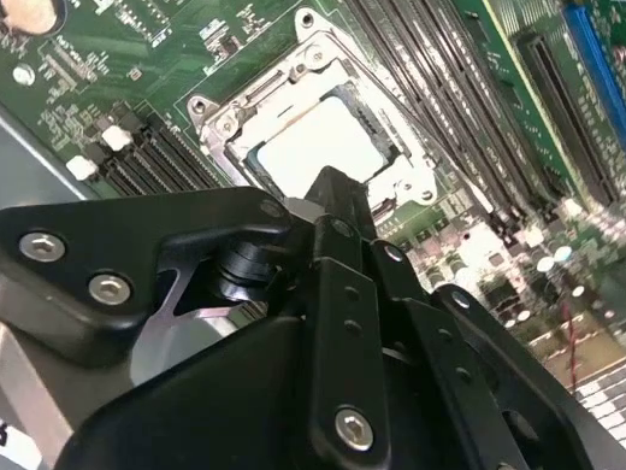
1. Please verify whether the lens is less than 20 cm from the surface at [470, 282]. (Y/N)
N
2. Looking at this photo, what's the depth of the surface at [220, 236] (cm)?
9.8 cm
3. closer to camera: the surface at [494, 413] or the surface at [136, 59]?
The surface at [494, 413]
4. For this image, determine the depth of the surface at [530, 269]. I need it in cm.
25.0 cm
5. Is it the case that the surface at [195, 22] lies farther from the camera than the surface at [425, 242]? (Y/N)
N
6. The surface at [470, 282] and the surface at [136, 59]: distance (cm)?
19.1 cm
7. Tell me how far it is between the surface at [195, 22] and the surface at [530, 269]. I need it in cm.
20.0 cm
